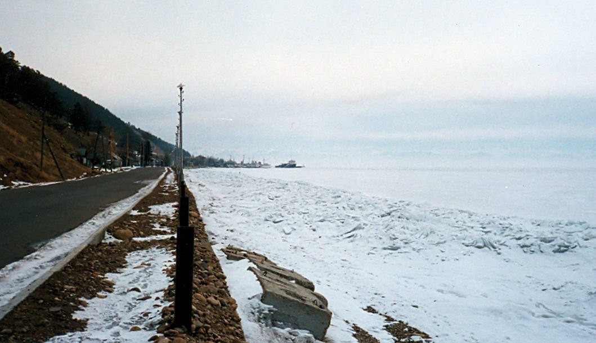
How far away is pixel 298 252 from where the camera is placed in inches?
455

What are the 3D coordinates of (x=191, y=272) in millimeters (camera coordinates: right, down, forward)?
(-986, 941, 3604)

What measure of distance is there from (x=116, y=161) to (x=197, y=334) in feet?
260

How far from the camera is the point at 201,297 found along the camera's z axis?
4.57 m

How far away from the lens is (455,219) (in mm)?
14773

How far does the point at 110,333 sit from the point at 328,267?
7391 mm

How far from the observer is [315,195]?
23.6 metres

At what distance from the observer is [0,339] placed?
321cm

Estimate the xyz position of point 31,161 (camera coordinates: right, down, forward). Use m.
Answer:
(-18.75, -0.73, 27.34)

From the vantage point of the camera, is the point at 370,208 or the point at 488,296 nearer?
the point at 488,296

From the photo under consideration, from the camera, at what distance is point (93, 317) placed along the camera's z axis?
3.92m

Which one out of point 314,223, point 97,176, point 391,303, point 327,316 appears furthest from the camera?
point 97,176

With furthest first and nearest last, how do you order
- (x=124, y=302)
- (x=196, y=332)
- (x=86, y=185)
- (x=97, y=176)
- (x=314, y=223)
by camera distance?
(x=97, y=176), (x=86, y=185), (x=314, y=223), (x=124, y=302), (x=196, y=332)

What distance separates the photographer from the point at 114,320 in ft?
12.8

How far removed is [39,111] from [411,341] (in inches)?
3469

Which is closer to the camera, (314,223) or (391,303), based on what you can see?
(391,303)

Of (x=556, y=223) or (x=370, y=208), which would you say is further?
(x=370, y=208)

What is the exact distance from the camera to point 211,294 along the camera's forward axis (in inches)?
193

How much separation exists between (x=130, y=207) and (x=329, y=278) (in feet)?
22.3

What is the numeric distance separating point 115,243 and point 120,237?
449 mm

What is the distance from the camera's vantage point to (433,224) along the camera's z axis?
568 inches

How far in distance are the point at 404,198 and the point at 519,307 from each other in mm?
16676

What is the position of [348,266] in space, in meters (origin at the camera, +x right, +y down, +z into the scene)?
(1.40, 2.64, 10.78)
